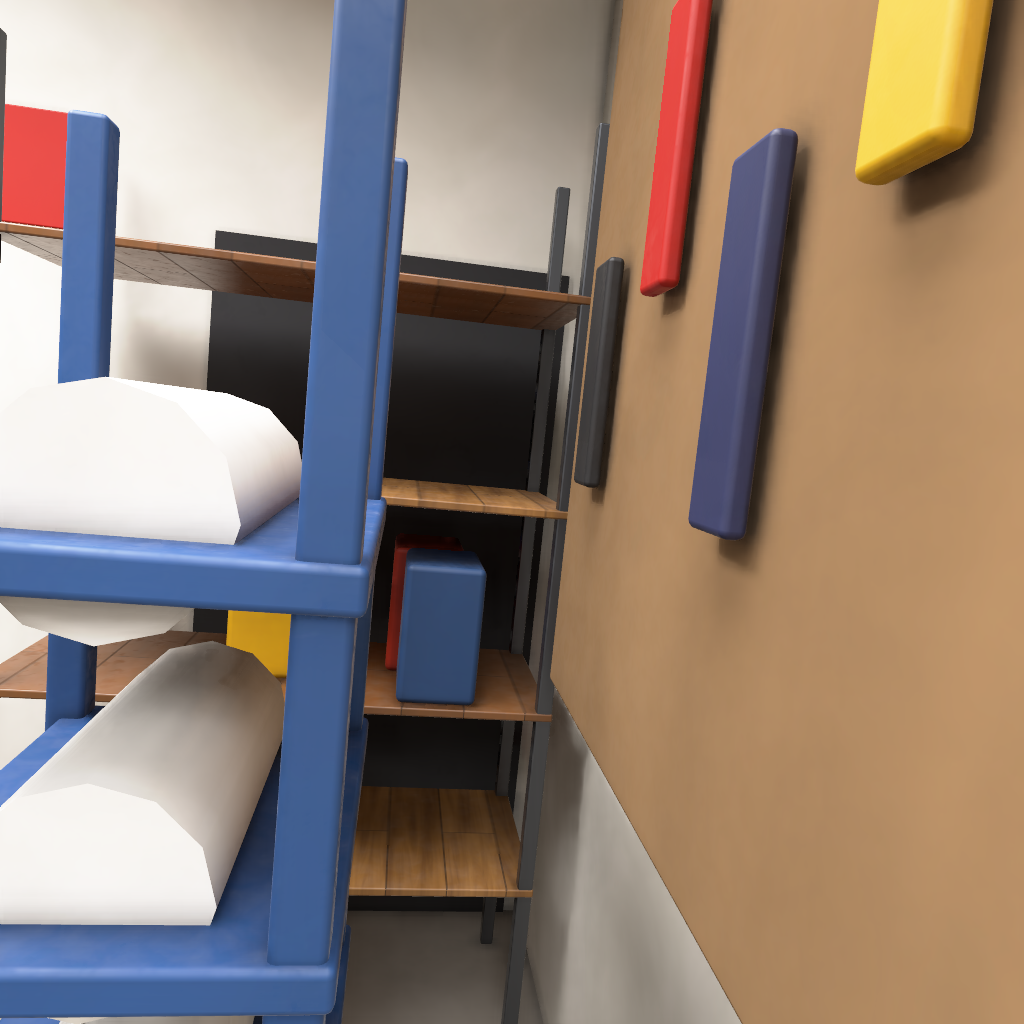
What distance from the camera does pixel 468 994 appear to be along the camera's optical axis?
2.11 metres

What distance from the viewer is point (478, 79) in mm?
2187

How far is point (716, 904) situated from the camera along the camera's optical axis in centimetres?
80.2

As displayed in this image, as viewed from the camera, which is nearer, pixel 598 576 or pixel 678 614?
pixel 678 614

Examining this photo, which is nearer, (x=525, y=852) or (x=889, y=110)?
(x=889, y=110)

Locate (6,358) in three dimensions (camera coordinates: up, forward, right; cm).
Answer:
(41.8, 210.9, -137.7)

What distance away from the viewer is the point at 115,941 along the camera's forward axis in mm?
764

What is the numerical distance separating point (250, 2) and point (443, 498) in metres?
1.49

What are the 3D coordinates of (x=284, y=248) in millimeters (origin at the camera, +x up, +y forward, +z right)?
(736, 2162, -635)

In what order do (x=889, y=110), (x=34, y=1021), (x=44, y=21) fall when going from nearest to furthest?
(x=889, y=110), (x=34, y=1021), (x=44, y=21)

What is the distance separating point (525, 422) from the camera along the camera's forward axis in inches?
90.97

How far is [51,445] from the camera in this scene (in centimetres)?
72.6

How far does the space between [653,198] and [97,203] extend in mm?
835

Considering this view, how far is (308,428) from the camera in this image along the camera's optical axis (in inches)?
27.51

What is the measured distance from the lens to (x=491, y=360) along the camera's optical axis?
2.27 meters

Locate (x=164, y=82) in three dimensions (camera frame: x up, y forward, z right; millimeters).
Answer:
(1154, 2080, -934)

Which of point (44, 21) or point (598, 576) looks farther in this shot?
point (44, 21)

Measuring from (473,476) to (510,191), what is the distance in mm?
830

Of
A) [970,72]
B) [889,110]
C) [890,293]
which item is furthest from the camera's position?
[890,293]

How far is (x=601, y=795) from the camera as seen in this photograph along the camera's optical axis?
1691mm

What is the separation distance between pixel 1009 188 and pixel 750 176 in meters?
0.33

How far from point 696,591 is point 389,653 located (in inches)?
46.72

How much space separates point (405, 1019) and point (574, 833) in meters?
0.69
